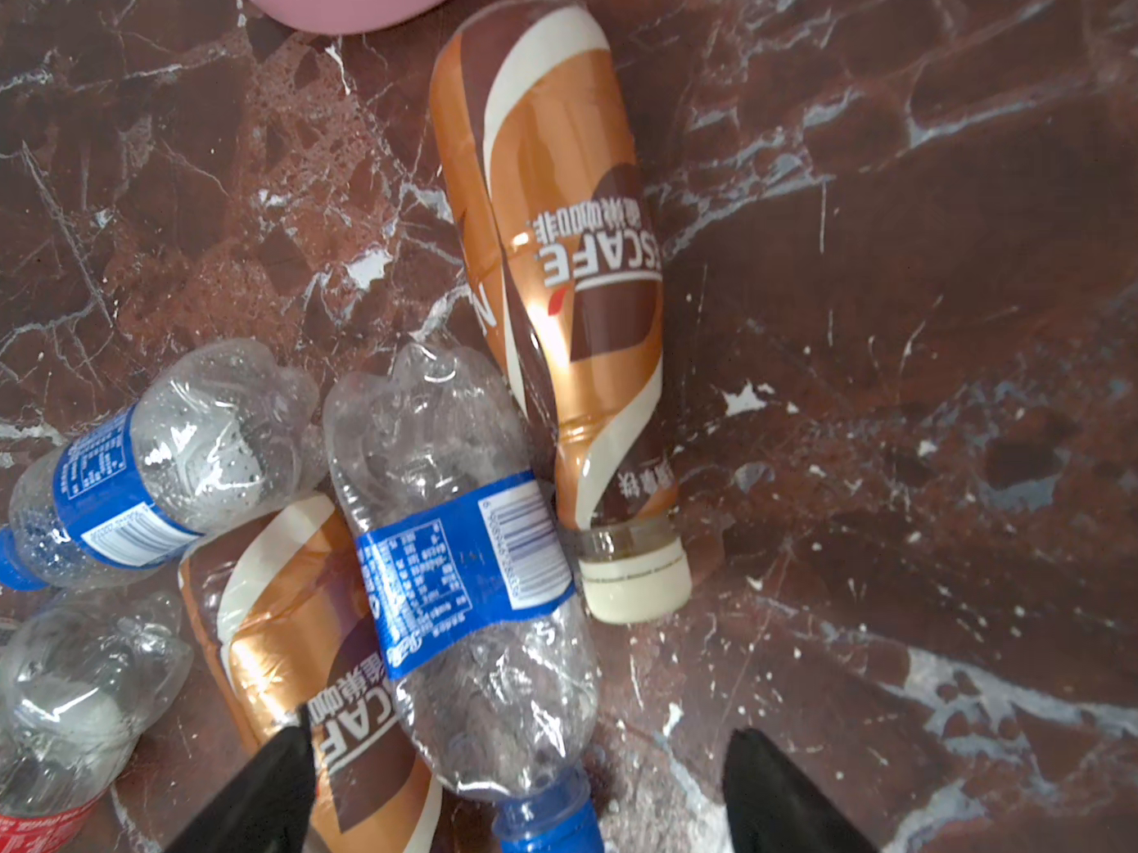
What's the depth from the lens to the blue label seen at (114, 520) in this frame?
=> About 196 millimetres from the camera.
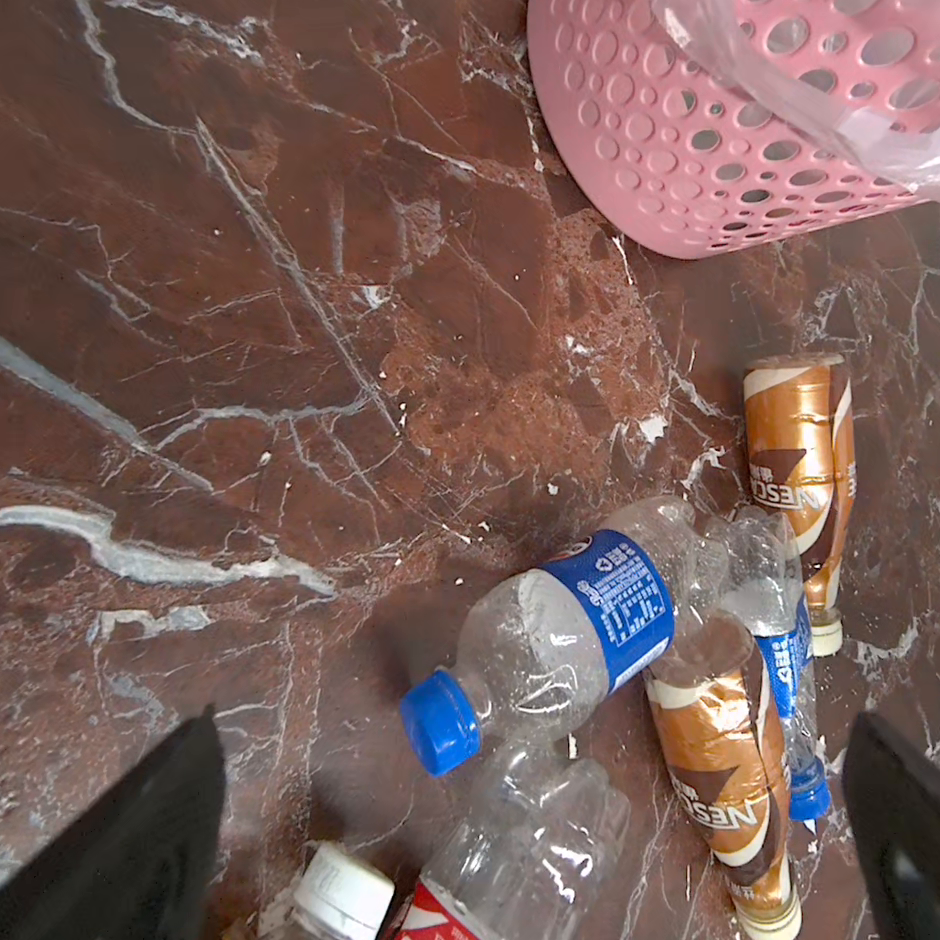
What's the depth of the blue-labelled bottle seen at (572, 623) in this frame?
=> About 263 millimetres from the camera.
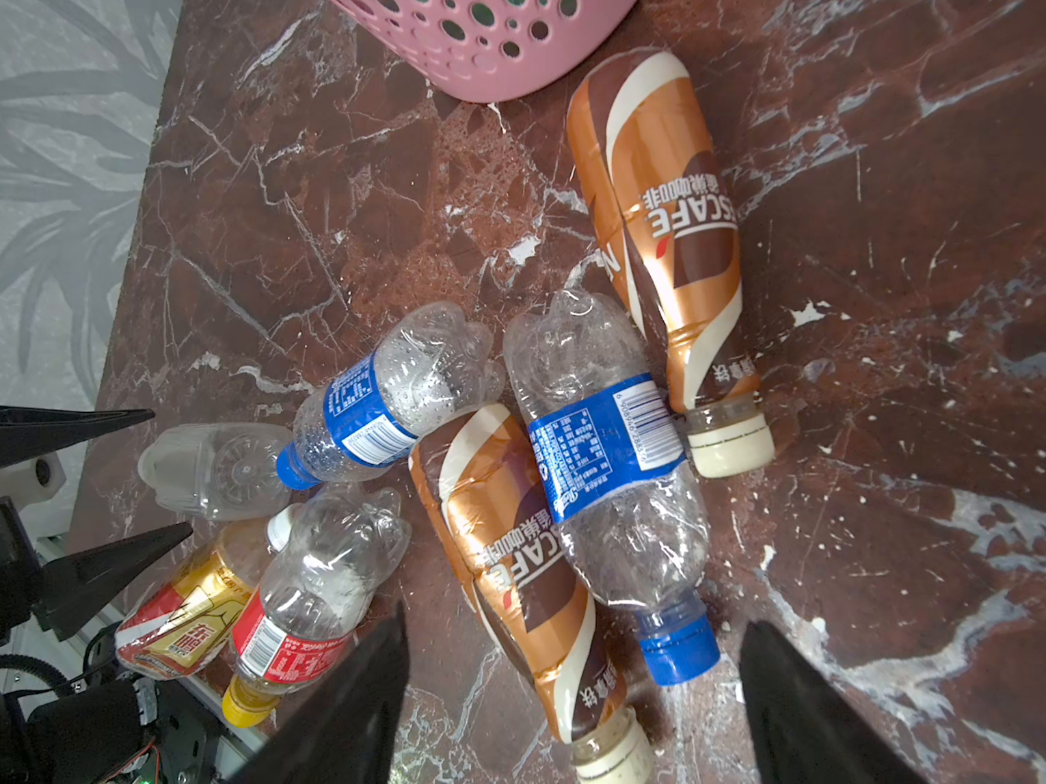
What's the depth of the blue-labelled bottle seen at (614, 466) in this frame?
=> About 194 millimetres from the camera.
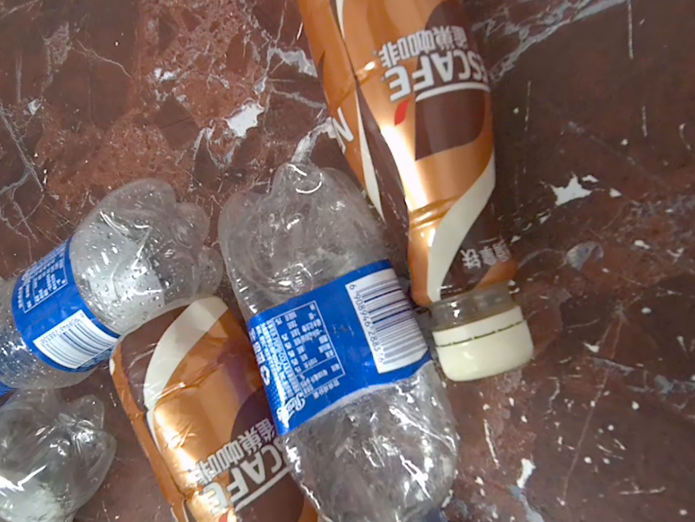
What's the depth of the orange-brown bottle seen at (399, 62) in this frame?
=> About 172 millimetres from the camera.
